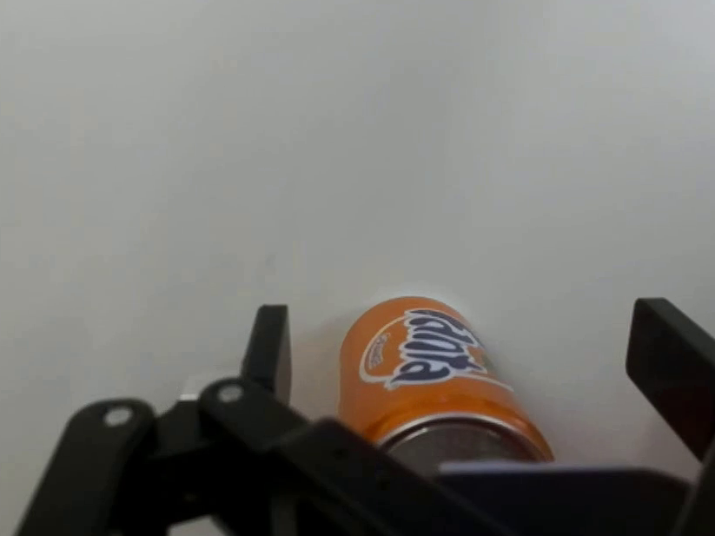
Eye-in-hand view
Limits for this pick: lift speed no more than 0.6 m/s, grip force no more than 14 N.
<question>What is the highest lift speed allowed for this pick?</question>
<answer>0.6 m/s</answer>
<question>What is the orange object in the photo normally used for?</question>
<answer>It holds a fizzy drink for someone to drink.</answer>
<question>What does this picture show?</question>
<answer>An orange Fanta can lies on its side on a plain pale surface, with the dark parts of a gripper around it.</answer>
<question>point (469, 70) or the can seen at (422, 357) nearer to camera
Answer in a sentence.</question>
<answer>The can seen at (422, 357) is in front.</answer>
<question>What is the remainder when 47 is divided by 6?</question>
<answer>The remainder is 5.</answer>
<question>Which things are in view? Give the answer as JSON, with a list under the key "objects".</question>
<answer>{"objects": ["orange Fanta can", "black gripper", "pale surface"]}</answer>
